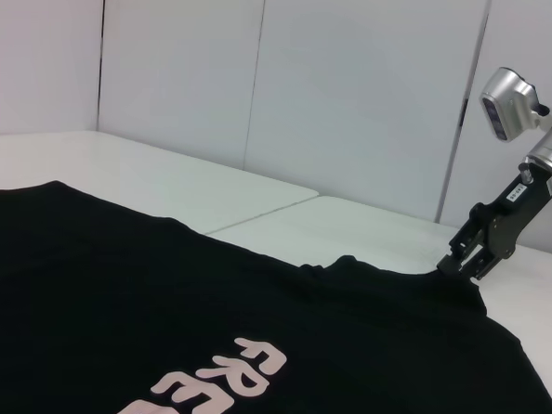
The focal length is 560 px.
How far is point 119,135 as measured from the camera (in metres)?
1.211

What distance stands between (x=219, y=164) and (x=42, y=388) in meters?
0.757

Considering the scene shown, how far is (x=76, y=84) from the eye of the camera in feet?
3.797

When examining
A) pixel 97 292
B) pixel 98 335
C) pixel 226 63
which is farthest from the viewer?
pixel 226 63

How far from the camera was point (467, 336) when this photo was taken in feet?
1.689

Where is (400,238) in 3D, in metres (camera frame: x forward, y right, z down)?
(0.812, 0.176, 0.044)

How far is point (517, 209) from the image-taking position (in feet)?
1.989

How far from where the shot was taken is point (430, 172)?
3.002ft

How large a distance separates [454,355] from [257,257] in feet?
0.788

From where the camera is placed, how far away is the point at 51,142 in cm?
105.9

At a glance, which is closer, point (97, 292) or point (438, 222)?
point (97, 292)

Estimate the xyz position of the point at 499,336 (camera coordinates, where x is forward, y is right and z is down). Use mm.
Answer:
(521, 201, 117)

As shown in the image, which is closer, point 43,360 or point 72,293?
point 43,360

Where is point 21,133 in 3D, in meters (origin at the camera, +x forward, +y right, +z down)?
(1.083, -0.487, -0.142)

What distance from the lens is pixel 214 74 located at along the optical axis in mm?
1078

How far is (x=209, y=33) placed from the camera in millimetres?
1065

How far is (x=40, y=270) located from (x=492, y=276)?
0.518 metres

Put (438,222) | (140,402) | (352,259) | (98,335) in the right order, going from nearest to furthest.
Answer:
(140,402) < (98,335) < (352,259) < (438,222)

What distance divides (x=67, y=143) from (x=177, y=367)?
77.4 centimetres

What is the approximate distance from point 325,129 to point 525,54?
32.7cm

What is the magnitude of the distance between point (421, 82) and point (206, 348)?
0.620 metres

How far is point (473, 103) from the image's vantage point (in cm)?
86.7

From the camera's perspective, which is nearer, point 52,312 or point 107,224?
point 52,312
